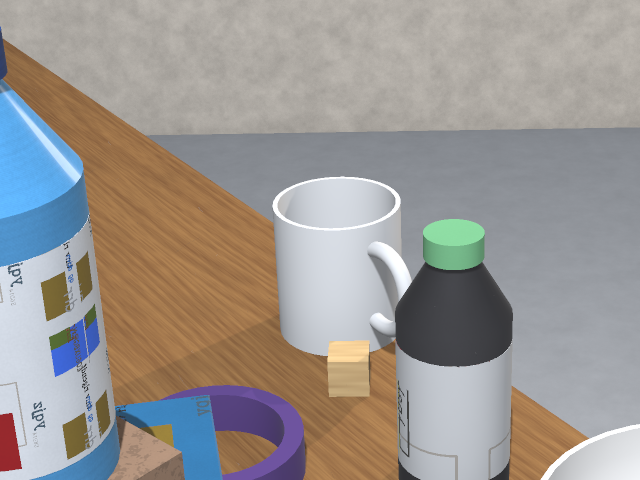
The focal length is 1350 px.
Going straight from the spot at <470, 322> to the bottle at <453, 362> covers 2cm.
Seen from the camera, the bottle at <453, 362> lies at a depth of 66cm.
The segment joining the spot at <363, 167> and the block at <349, 369> has a length of 271cm.
